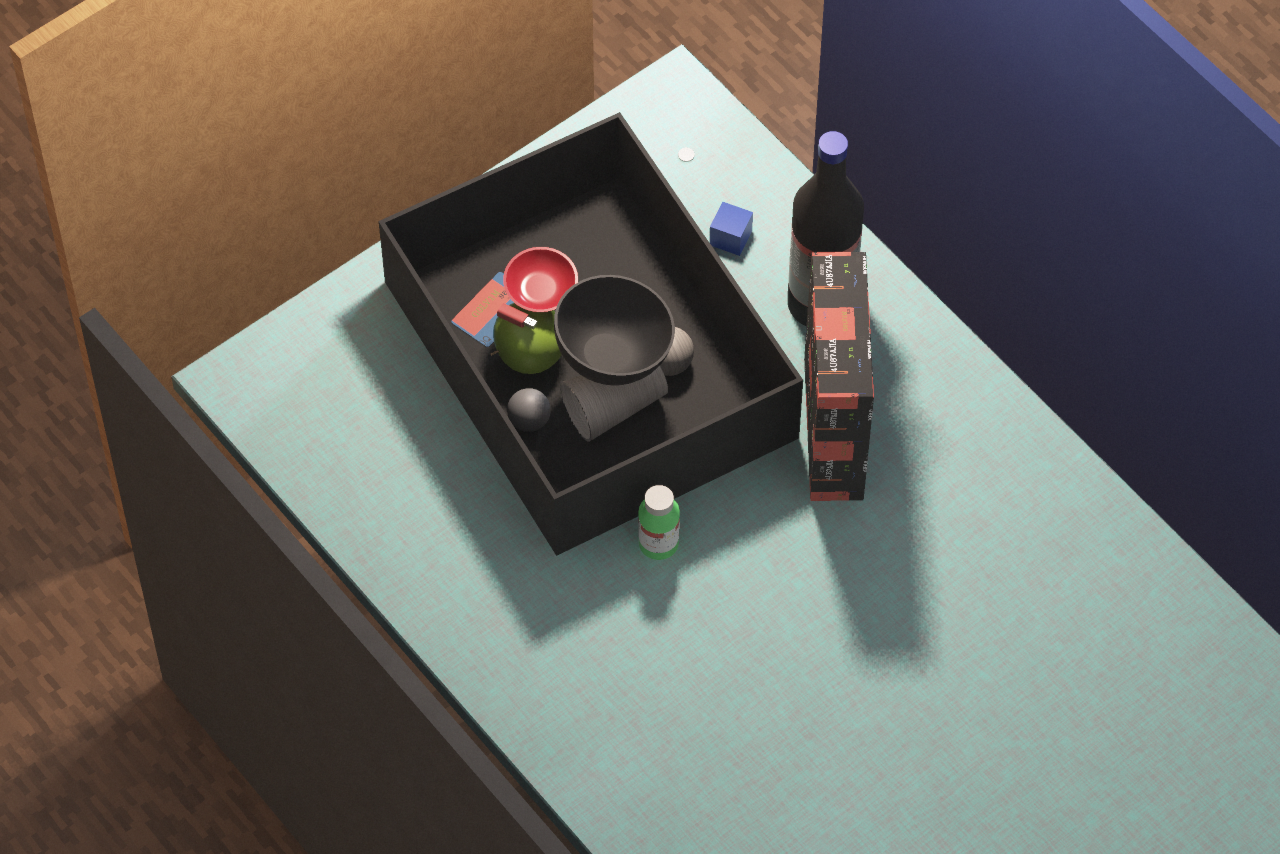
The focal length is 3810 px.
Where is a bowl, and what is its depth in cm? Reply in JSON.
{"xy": [613, 329], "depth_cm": 412.3}
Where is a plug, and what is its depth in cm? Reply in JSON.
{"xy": [516, 316], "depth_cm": 410.4}
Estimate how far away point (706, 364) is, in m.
4.182
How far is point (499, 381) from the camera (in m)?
4.171
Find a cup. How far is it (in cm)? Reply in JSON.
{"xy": [608, 401], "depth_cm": 408.6}
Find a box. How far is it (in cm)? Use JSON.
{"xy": [838, 376], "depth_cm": 392.8}
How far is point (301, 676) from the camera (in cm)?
408.5
